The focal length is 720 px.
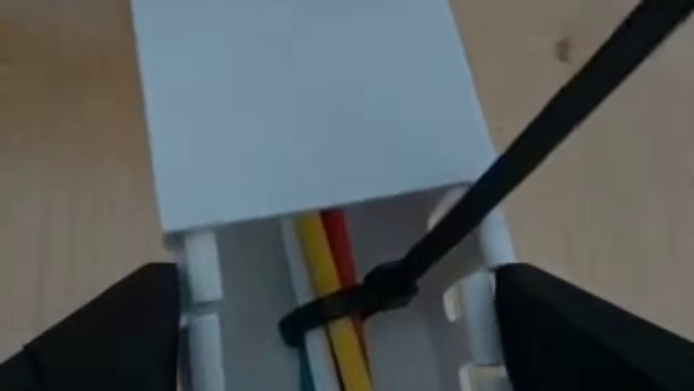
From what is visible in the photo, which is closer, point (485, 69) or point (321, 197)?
point (321, 197)

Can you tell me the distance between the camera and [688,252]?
0.163 meters

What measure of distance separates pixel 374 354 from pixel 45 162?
3.21 inches

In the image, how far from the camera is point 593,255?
0.160 m

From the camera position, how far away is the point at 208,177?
103mm

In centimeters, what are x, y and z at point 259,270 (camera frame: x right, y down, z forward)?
(-1.7, 1.5, 14.0)

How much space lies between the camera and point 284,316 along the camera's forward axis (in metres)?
0.133

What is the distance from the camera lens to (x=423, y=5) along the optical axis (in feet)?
0.377

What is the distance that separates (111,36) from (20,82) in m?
0.024

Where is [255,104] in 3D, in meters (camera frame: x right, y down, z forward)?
(-0.014, -0.014, 0.107)

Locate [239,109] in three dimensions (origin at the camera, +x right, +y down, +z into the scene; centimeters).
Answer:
(-1.6, -1.3, 10.6)

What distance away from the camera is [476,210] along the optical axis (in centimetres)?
10.1

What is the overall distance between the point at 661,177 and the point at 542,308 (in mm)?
91

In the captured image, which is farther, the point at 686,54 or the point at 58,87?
the point at 686,54

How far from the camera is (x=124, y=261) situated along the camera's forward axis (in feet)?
0.482

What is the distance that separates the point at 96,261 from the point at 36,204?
0.062 feet

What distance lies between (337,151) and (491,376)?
0.124 ft

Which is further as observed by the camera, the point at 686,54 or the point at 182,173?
the point at 686,54

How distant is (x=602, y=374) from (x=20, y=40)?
14.4 cm

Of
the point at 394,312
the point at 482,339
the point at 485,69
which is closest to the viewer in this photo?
the point at 482,339

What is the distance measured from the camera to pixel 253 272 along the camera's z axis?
0.140 metres

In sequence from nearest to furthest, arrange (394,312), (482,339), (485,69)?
(482,339), (394,312), (485,69)

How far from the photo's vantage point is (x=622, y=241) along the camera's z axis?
0.162m
